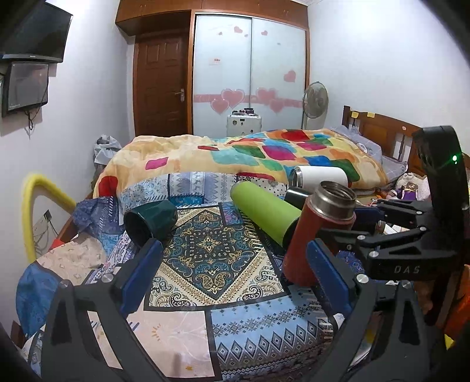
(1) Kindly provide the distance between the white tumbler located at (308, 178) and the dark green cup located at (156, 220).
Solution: 12.2 inches
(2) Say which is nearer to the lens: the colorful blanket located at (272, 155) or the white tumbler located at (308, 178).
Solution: the white tumbler
